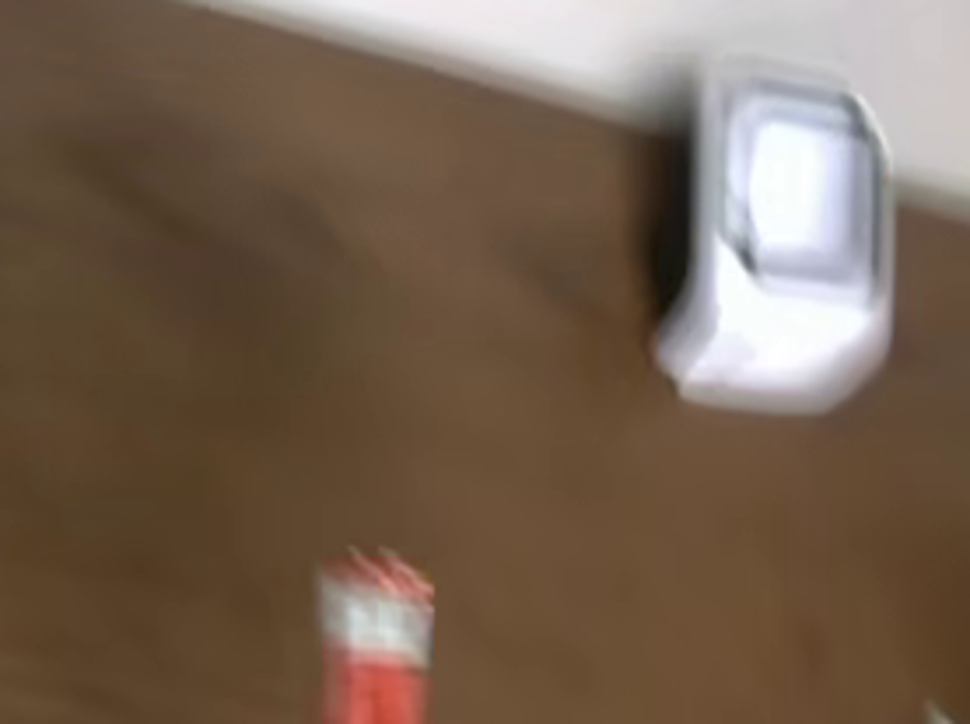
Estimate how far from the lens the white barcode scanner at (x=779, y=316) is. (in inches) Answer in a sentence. The white barcode scanner at (x=779, y=316) lies at roughly 19.0 in from the camera.
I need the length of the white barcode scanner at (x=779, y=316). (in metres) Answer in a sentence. At full length, the white barcode scanner at (x=779, y=316) measures close to 0.151 m.
